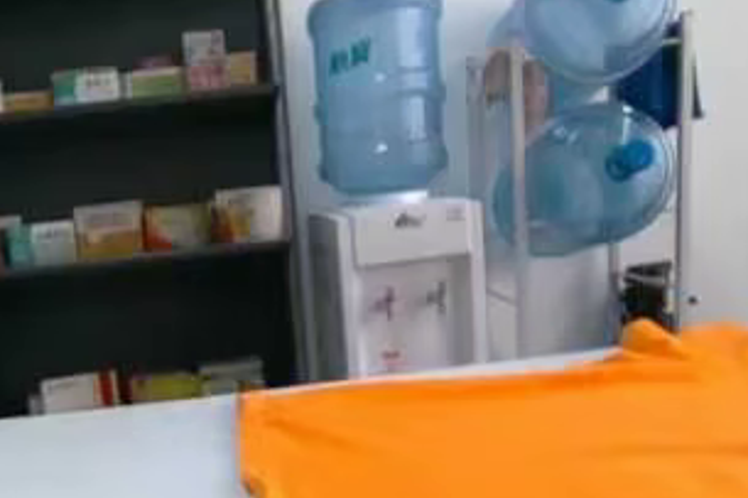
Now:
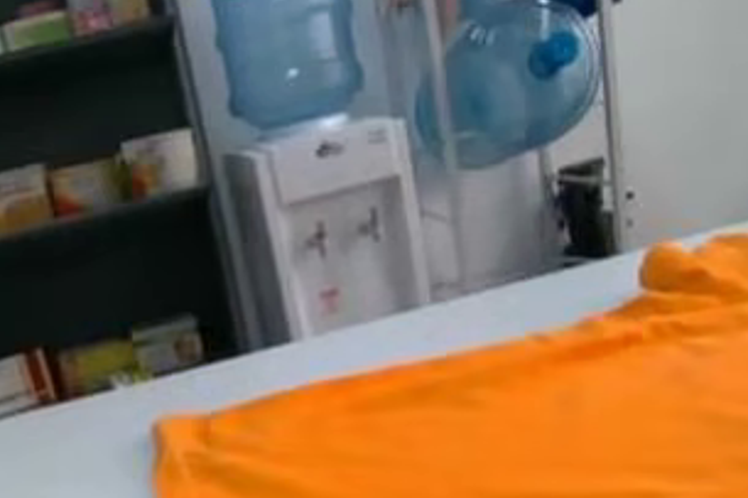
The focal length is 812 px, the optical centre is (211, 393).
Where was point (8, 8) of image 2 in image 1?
[132, 60]
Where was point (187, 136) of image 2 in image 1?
[277, 193]
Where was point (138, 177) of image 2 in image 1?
[226, 225]
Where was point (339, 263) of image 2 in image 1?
[404, 328]
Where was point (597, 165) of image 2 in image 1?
[664, 268]
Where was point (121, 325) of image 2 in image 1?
[192, 359]
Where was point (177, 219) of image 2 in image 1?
[257, 267]
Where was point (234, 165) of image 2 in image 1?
[316, 225]
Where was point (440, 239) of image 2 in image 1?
[502, 318]
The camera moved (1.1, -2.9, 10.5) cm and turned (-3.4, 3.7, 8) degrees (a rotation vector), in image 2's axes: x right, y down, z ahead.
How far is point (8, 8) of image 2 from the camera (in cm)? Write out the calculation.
Match in image 1: (132, 60)
Lens distortion: small
Without the rotation = (132, 60) rotated by (3.4, -3.7, -8) degrees = (25, 17)
Parallax in x = 25 - 8 = 17 px
Pixels from centre = 25 - 211 = -186 px
Depth = (focal length * move right - pixels from centre * move ahead) / parallax = (812 * 1.1 - (-186) * 10.5) / 17 = (893.2 - (-1953)) / 17 = 2846.2 / 17 = 167.4 cm
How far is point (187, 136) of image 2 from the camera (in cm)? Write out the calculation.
Match in image 1: (277, 193)
Lens distortion: small
Without the rotation = (277, 193) rotated by (3.4, -3.7, -8) degrees = (193, 138)
Parallax in x = 193 - 187 = 6 px, too small to triangulate
Depth: about 151.2 cm
